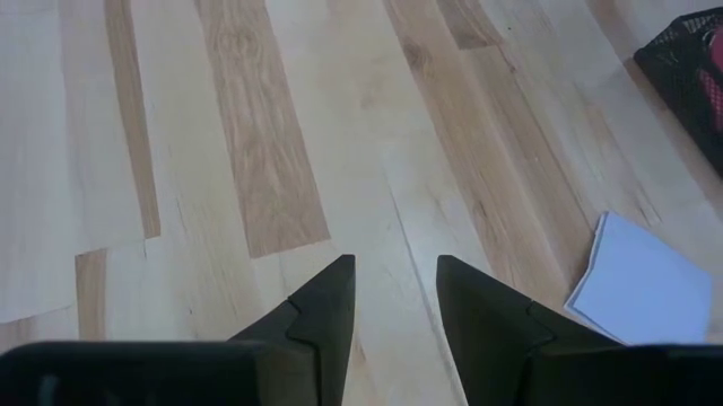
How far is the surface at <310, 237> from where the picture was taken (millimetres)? Somewhere near 212 millimetres.
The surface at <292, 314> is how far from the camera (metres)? Estimated at 0.069 metres.
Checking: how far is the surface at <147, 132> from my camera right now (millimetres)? Maybe 222 millimetres.
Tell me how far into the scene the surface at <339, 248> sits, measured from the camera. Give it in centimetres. Its depth is about 21.2 centimetres.
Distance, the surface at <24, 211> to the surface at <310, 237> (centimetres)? 15.5 centimetres
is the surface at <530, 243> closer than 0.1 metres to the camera No.
